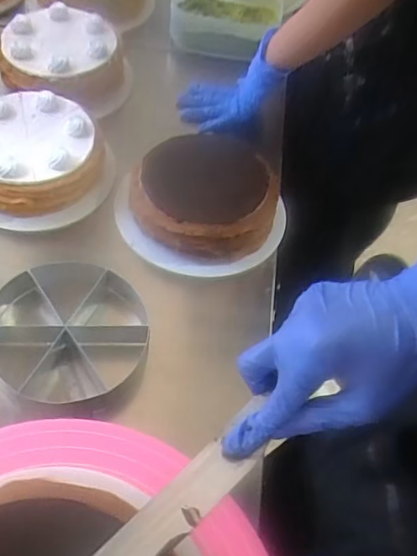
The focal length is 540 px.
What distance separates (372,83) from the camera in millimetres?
739

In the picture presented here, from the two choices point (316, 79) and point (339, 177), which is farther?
point (339, 177)

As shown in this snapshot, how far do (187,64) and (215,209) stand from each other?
0.326 meters

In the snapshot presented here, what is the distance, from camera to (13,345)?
0.565 metres

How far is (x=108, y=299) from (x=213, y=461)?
0.327m

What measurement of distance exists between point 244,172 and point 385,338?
0.456 m

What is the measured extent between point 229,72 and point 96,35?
8.73 inches

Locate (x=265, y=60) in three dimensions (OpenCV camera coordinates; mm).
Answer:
(68, -273, 751)

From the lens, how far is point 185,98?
0.829 meters

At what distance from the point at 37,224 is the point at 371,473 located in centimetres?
47.2

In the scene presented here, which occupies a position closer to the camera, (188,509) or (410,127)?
(188,509)

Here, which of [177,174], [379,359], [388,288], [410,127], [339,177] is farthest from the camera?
[339,177]

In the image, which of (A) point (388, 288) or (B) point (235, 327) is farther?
(B) point (235, 327)

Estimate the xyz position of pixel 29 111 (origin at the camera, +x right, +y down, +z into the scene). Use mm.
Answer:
(-233, -211, 709)

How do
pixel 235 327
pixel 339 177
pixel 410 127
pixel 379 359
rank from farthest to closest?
pixel 339 177 → pixel 410 127 → pixel 235 327 → pixel 379 359

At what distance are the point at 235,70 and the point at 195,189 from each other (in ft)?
1.050

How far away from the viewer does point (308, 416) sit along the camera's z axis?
1.019 ft

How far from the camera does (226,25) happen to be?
89.9 centimetres

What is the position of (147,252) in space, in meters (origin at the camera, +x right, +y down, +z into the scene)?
(-0.075, -0.029, 0.661)

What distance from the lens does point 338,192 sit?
2.869ft

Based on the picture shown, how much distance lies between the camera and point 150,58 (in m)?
0.922

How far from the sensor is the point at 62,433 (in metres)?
0.375

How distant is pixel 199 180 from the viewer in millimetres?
706
